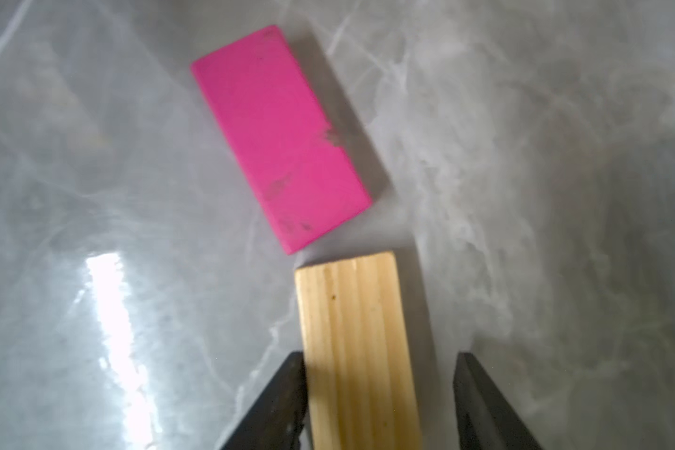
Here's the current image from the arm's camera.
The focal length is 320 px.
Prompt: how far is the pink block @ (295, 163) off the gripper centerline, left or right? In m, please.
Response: It comes to 0.026 meters left.

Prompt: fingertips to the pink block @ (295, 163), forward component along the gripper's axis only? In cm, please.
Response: Approximately 2.3 centimeters.

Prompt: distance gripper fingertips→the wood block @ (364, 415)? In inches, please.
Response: The gap is 0.5 inches.

